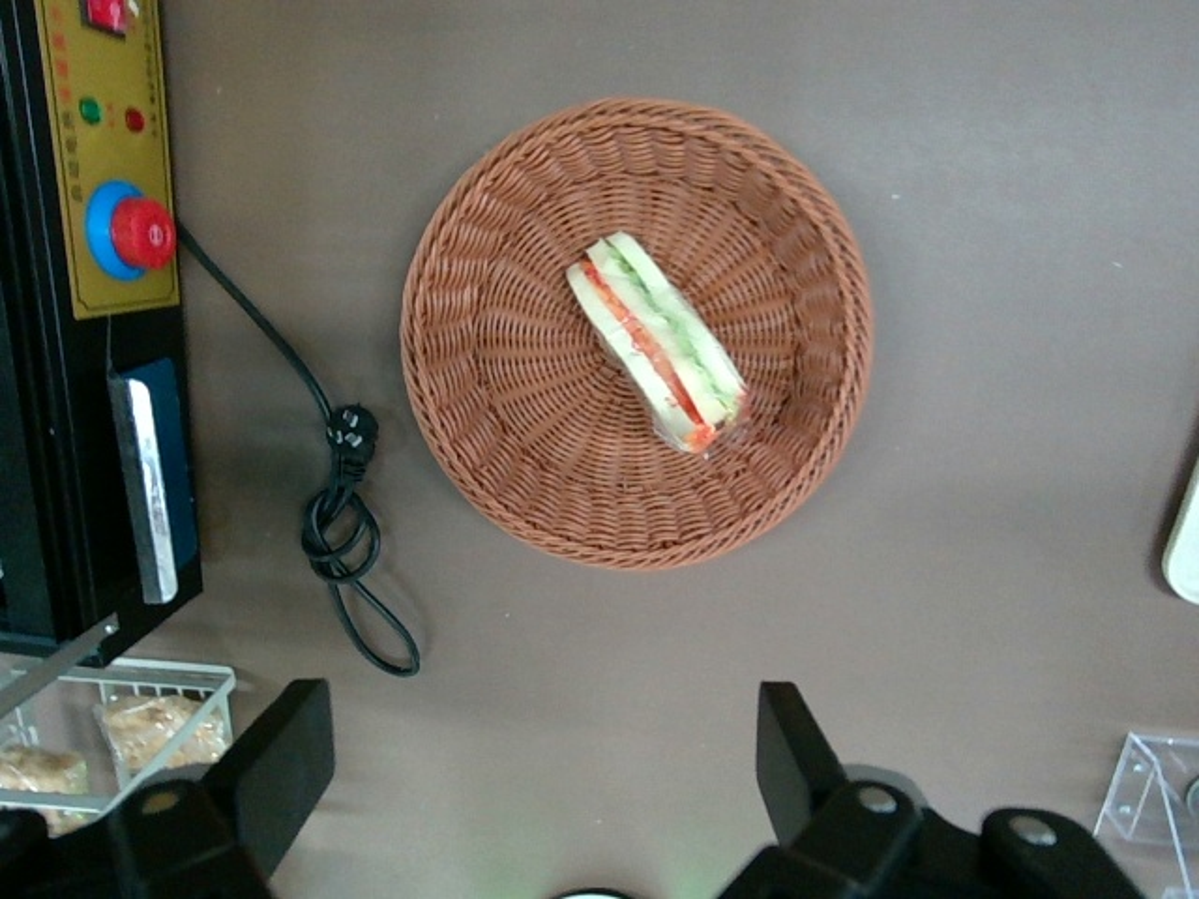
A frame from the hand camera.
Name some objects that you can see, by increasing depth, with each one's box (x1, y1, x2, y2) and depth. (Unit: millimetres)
- wrapped sandwich: [568, 232, 746, 453]; 393 mm
- black machine: [0, 0, 200, 663]; 449 mm
- brown wicker basket: [401, 99, 871, 569]; 510 mm
- clear acrylic stand: [1094, 732, 1199, 899]; 586 mm
- packaged bread: [97, 695, 230, 772]; 587 mm
- white plastic basket: [0, 659, 236, 817]; 628 mm

